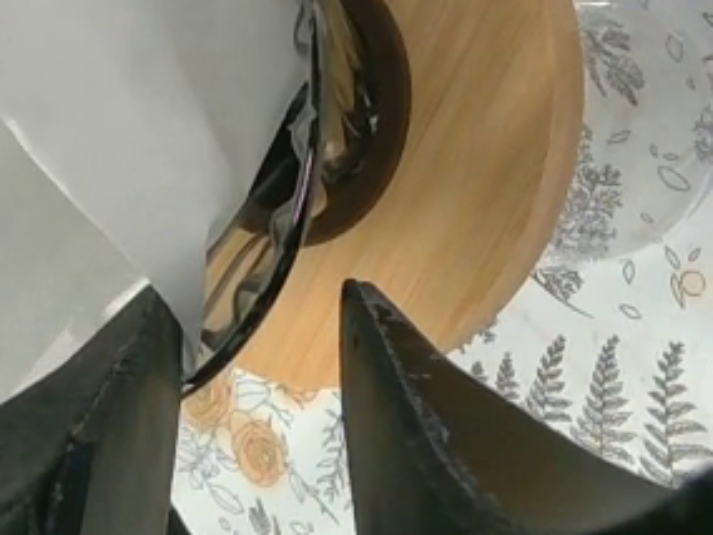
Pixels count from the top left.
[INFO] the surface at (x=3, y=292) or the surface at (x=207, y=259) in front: The surface at (x=207, y=259)
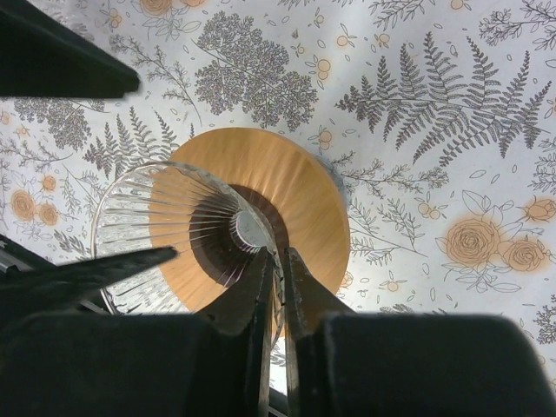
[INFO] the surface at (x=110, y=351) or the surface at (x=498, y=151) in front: The surface at (x=110, y=351)
